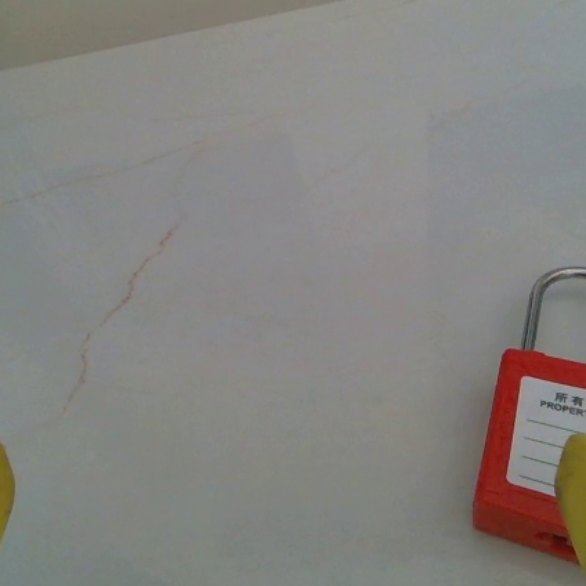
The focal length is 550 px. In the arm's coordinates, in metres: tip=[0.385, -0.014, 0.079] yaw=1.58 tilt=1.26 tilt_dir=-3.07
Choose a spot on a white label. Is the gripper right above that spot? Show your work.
White label: pixel (556, 412)
Spot straight below the gripper: (330, 580)
Gap right in the image: about 0.062 m
Gap up in the image: about 0.029 m
Image right, in the arm's axes = (cos(yaw), sin(yaw)) = (cos(1.58), sin(1.58)) = (-0.009, 1.000)
Image up, in the arm's axes = (-sin(yaw), cos(yaw)) = (-1.000, -0.009)
Move = gap right * image right + gap up * image up = 0.062 * (-0.009, 1.000) + 0.029 * (-1.000, -0.009) = (-0.030, 0.062) m
Target = tip + move = (0.385, -0.014) + (-0.030, 0.062) = (0.355, 0.048) m
Distance to move = sqrt((-0.030)^2 + 0.062^2) = 0.069 m
Lined up (within 0.02 m)? 0.069 >= 0.02, so no
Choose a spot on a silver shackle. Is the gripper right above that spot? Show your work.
Silver shackle: pixel (571, 271)
Spot straight below the gripper: (330, 580)
Gap right in the image: about 0.088 m
Gap up in the image: about 0.084 m
Image right, in the arm's axes = (cos(yaw), sin(yaw)) = (cos(1.58), sin(1.58)) = (-0.009, 1.000)
Image up, in the arm's axes = (-sin(yaw), cos(yaw)) = (-1.000, -0.009)
Move = gap right * image right + gap up * image up = 0.088 * (-0.009, 1.000) + 0.084 * (-1.000, -0.009) = (-0.085, 0.087) m
Target = tip + move = (0.385, -0.014) + (-0.085, 0.087) = (0.300, 0.073) m
Distance to move = sqrt((-0.085)^2 + 0.087^2) = 0.122 m
Lined up (within 0.02 m)? 0.122 >= 0.02, so no
